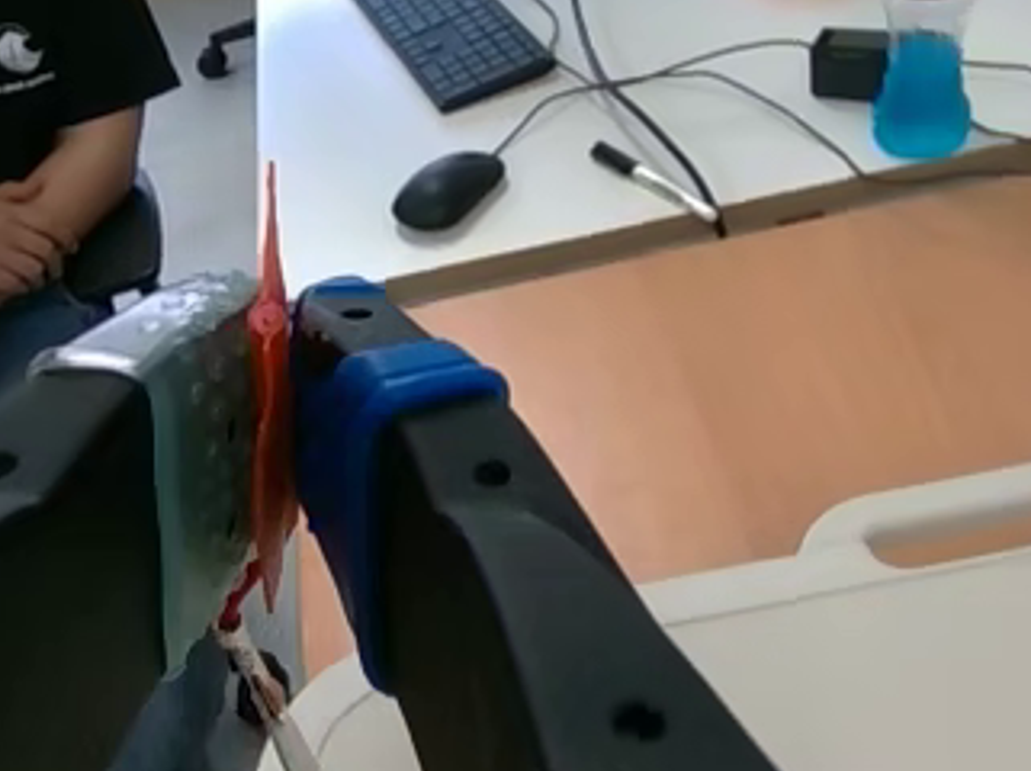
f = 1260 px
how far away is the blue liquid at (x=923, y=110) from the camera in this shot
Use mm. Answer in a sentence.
The blue liquid at (x=923, y=110) sits 927 mm from the camera.

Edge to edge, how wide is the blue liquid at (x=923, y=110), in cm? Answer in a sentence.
The blue liquid at (x=923, y=110) is approximately 5.9 cm in width.

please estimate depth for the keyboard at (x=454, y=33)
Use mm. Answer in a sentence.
The keyboard at (x=454, y=33) has a depth from the camera of 1200 mm.

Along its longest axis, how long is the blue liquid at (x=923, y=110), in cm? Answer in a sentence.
End to end, the blue liquid at (x=923, y=110) spans about 9.3 cm.

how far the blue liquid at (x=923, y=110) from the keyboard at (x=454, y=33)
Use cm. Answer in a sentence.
The actual distance between the blue liquid at (x=923, y=110) and the keyboard at (x=454, y=33) is close to 44.7 cm.

